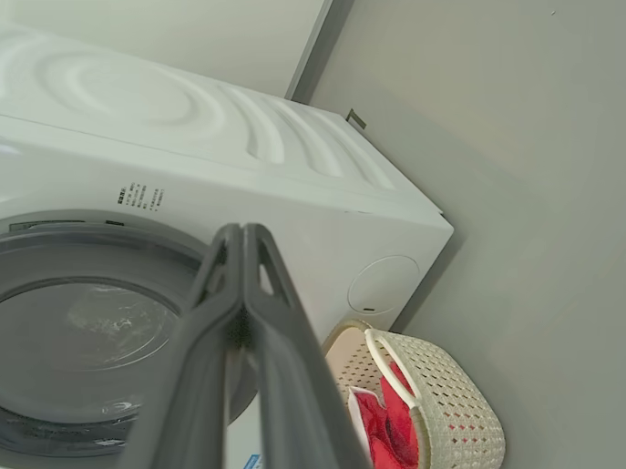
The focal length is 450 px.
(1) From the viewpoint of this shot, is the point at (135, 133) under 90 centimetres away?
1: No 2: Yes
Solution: 2
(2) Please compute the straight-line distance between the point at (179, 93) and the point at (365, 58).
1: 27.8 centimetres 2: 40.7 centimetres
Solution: 2
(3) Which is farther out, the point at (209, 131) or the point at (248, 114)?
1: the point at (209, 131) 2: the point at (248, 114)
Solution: 2
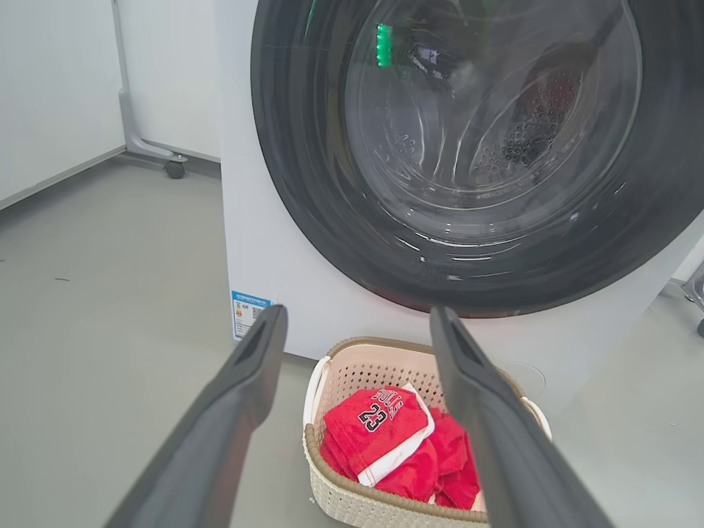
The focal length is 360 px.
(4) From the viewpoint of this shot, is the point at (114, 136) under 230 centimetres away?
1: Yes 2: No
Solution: 1
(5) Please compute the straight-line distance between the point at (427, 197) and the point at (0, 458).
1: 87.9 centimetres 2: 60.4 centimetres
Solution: 2
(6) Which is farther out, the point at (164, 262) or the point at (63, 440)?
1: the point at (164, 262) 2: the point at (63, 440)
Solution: 1
